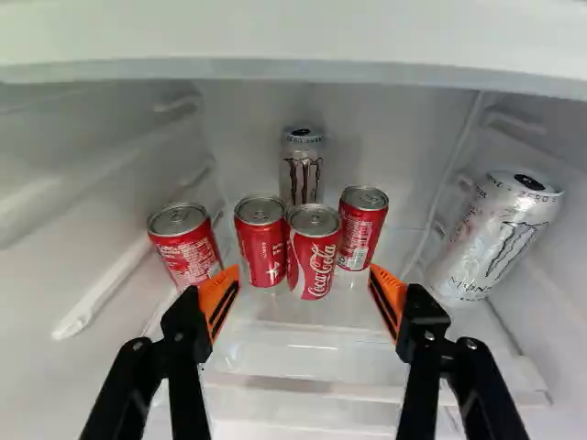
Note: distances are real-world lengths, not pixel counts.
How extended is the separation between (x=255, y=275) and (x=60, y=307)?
0.508 ft

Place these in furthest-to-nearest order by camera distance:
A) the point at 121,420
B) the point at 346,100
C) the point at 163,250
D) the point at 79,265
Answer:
the point at 346,100 → the point at 163,250 → the point at 79,265 → the point at 121,420

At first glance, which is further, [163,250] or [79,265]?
[163,250]

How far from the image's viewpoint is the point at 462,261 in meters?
0.221

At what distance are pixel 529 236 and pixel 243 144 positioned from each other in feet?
1.148

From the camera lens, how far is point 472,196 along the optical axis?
0.668ft

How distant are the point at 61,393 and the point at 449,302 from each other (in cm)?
35.9

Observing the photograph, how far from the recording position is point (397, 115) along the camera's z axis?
30.0 cm

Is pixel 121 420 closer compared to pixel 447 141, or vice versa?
pixel 121 420

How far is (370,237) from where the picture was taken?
10.42 inches

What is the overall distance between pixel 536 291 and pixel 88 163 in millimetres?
402

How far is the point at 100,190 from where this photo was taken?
0.557ft

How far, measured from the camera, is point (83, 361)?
16.5 centimetres

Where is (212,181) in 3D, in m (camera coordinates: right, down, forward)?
(-0.145, -0.077, 0.352)

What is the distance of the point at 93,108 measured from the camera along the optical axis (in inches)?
6.22

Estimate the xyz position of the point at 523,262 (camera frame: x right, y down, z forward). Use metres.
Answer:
(0.226, 0.035, 0.220)

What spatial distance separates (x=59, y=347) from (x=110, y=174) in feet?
0.433

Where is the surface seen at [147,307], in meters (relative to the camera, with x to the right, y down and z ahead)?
(-0.163, 0.083, 0.229)

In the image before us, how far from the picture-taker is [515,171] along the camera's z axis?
0.195m

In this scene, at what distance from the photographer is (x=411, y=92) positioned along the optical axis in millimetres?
282

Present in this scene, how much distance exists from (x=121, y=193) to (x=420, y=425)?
0.823 ft

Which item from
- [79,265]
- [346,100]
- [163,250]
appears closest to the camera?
[79,265]

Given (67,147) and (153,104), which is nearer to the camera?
(67,147)
